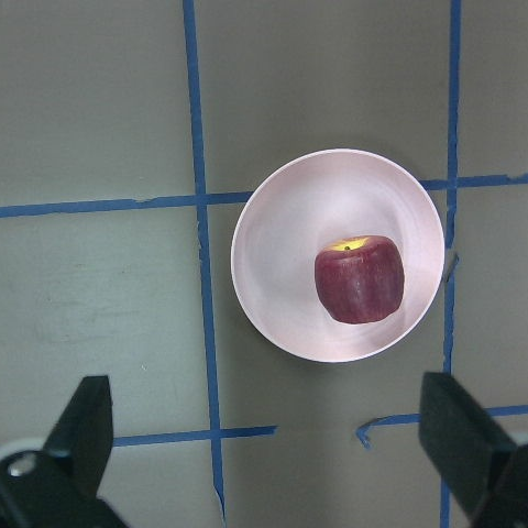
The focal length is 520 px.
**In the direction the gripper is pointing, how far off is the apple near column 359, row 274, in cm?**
26.2cm.

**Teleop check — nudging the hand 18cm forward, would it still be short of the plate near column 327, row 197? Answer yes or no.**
Yes.

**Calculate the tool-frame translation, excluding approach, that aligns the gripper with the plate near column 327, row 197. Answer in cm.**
7.4cm to the right, 3.1cm up.

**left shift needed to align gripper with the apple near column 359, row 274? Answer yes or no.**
No.

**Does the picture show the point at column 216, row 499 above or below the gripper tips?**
Below.

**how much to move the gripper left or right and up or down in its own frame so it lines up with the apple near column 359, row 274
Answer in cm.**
9.0cm to the right, 2.5cm down.

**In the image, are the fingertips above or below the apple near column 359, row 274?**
Below.

